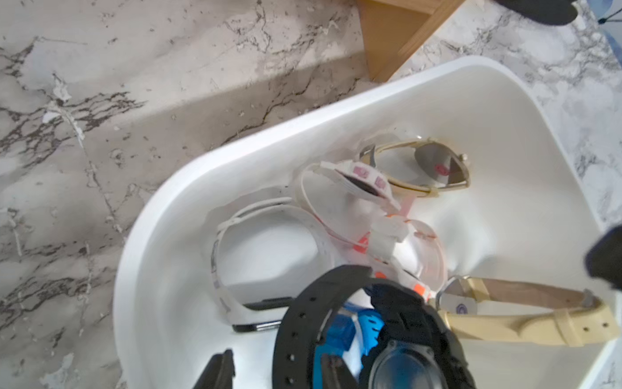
Question: Pixel <466, 32> vs pixel <117, 377>, which is nearer the lens? Use a full sentence.
Answer: For pixel <466, 32> versus pixel <117, 377>, closer to the camera is pixel <117, 377>.

Question: does pixel <43, 338> sit further than 6 cm away from the lens
(yes/no)
Answer: yes

Question: From this vantage point, how far off is pixel <545, 3>? Give it in cm. Tell me briefly.
Answer: By my estimate, pixel <545, 3> is 34.6 cm from the camera.

Question: Depth estimate for pixel <479, 146>, please. Give it in cm. Tell me briefly.
Answer: Pixel <479, 146> sits 22.4 cm from the camera.

Question: Which is farther away in this picture, pixel <459, 373> or pixel <610, 12>? Use a full sentence.
Answer: Between pixel <459, 373> and pixel <610, 12>, the more distant from the lens is pixel <610, 12>.

